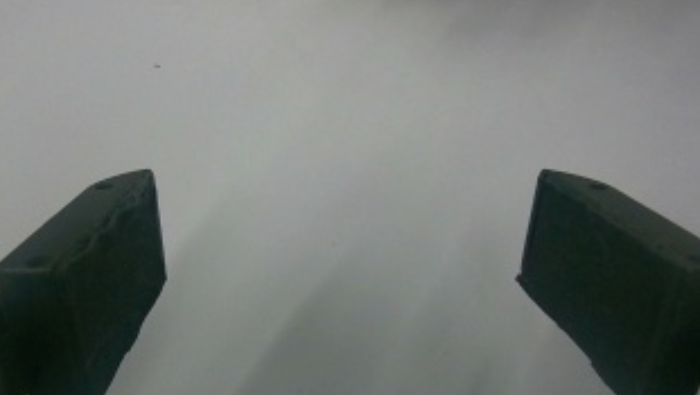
The camera sees the surface at (536, 71) at a depth of 170 millimeters.
Measured point to point, the surface at (378, 296) and the surface at (536, 71) are 97 millimeters apart.
Seen from the camera, the surface at (610, 172) lies at a depth of 144 millimeters.
